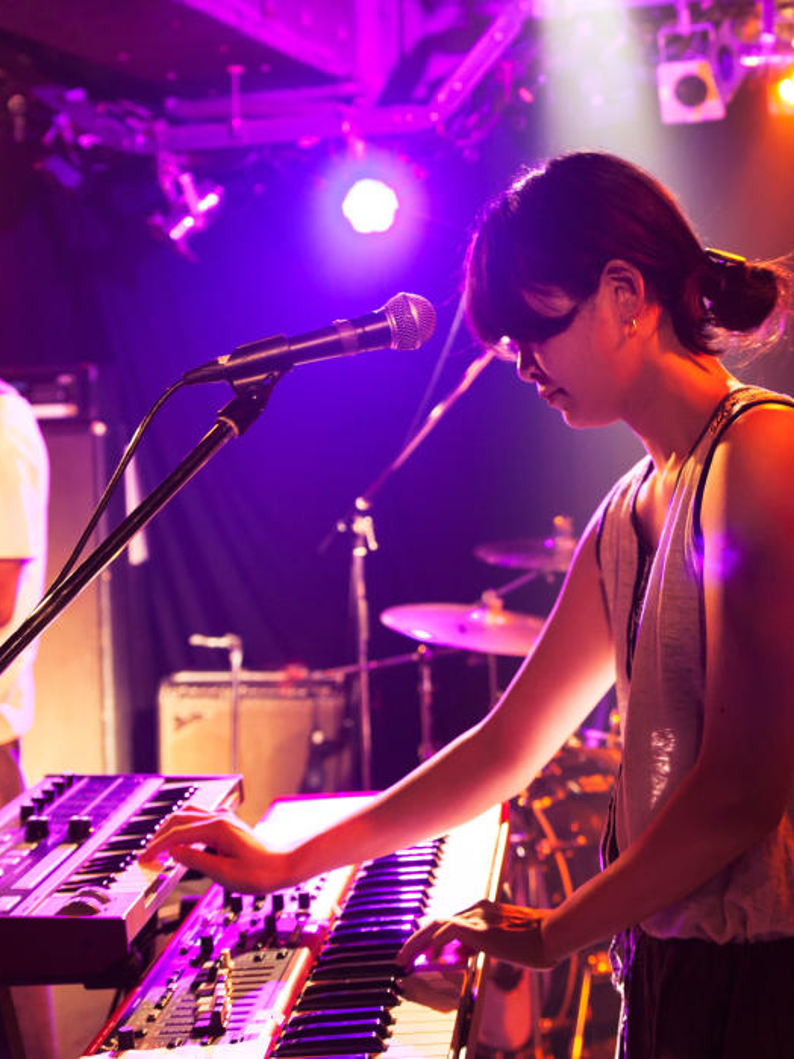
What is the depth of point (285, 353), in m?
1.636
